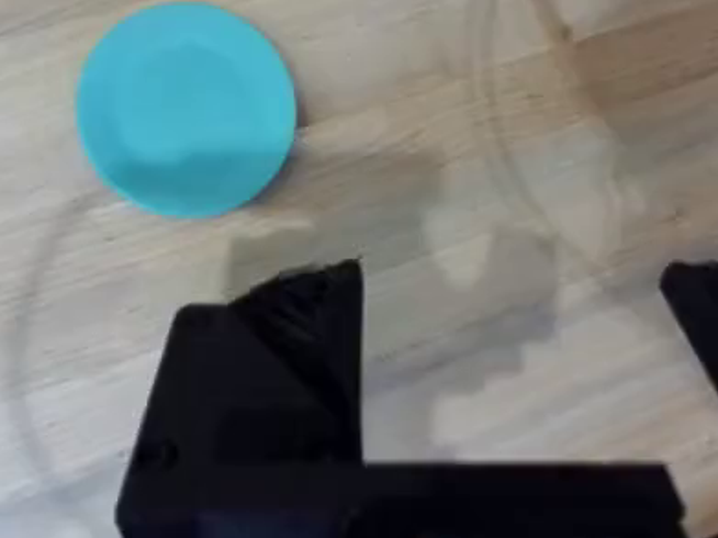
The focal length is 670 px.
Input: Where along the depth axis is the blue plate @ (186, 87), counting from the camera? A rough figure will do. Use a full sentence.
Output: The depth of the blue plate @ (186, 87) is 36 centimetres.
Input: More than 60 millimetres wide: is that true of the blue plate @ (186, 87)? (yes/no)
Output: yes
